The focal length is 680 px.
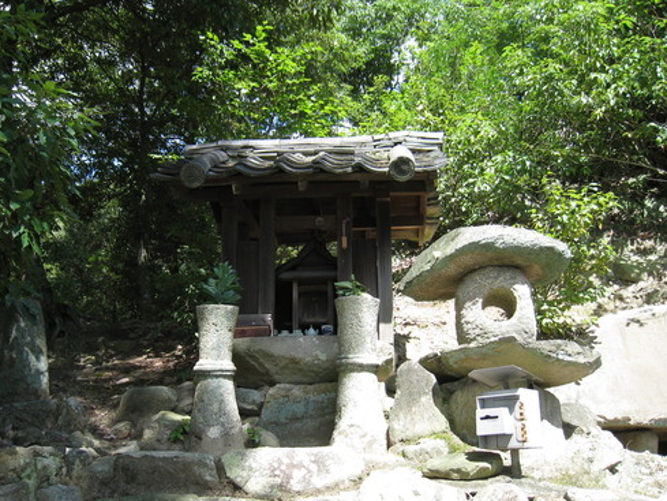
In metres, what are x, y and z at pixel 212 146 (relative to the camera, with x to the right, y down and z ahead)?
(-1.23, -1.05, 6.91)

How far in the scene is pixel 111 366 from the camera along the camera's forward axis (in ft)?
28.1

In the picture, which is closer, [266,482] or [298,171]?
[266,482]

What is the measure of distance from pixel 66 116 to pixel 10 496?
2504mm

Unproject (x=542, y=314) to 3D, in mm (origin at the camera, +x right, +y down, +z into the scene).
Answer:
(2417, 746, 8010)

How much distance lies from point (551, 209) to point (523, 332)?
277cm

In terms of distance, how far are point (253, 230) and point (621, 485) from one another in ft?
14.2

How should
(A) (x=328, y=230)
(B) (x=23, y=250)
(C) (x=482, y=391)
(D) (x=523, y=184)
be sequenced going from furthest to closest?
(D) (x=523, y=184) → (A) (x=328, y=230) → (C) (x=482, y=391) → (B) (x=23, y=250)

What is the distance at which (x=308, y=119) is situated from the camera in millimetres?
10045

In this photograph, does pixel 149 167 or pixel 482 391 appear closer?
pixel 482 391

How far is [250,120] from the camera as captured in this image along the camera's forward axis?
34.2 ft

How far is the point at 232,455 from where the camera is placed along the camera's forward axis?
5078 millimetres

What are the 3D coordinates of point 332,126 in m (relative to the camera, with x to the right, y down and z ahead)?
(-0.03, -1.96, 10.85)

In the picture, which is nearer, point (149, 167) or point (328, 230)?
point (328, 230)

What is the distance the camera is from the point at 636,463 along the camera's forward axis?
5.52 meters

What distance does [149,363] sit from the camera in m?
8.66

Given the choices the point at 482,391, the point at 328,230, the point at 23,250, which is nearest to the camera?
the point at 23,250

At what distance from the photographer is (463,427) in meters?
5.93

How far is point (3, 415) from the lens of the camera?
18.0 ft

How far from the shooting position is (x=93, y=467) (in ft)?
16.5

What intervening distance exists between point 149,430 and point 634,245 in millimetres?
8273

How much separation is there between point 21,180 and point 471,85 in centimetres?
1051

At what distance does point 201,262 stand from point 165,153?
8.76 feet
